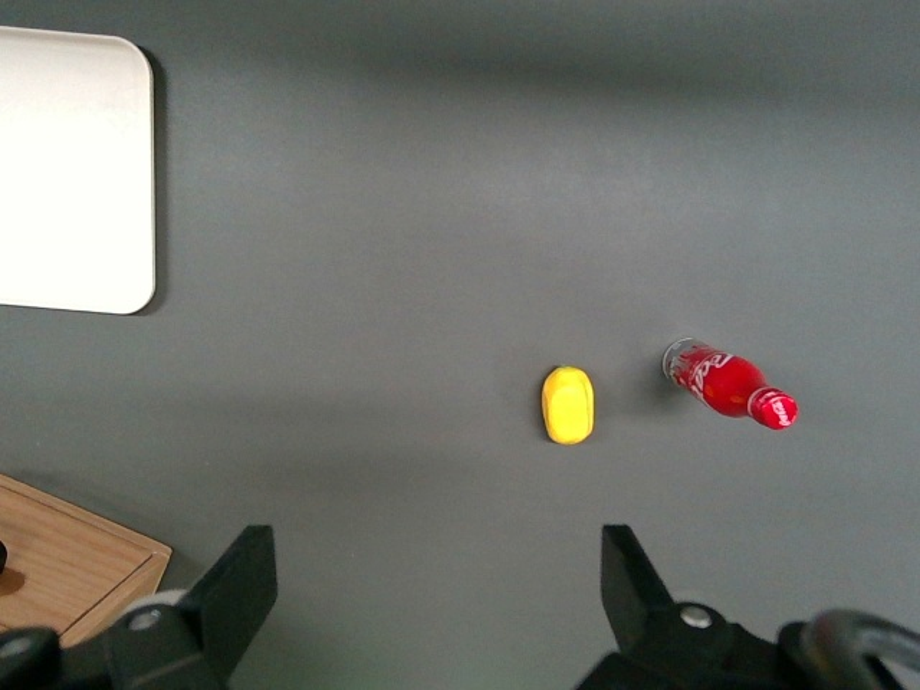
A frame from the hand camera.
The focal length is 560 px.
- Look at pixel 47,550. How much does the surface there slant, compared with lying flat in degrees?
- 90 deg
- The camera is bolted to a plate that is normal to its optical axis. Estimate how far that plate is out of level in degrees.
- 10 deg
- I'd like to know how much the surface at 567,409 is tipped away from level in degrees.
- 3 deg
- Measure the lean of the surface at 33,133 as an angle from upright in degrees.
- 90 deg
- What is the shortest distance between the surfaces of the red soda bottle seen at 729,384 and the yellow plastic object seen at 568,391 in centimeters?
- 7.3 cm
